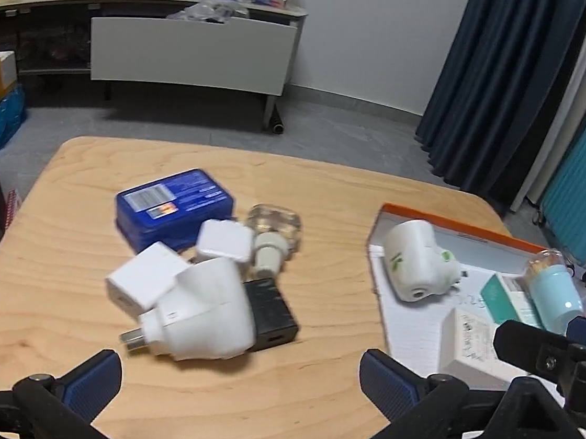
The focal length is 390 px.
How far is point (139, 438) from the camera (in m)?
0.205
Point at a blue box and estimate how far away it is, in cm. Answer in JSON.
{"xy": [175, 209], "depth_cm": 29.8}
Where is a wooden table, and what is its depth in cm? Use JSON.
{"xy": [61, 232], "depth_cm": 30.7}
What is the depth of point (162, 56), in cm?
101.6
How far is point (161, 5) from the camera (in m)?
0.988
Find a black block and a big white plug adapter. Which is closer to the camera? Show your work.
Black block: pixel (270, 312), depth ≈ 25.7 cm
Big white plug adapter: pixel (206, 314), depth ≈ 21.6 cm
Depths: 21.6 < 25.7
Closer: big white plug adapter
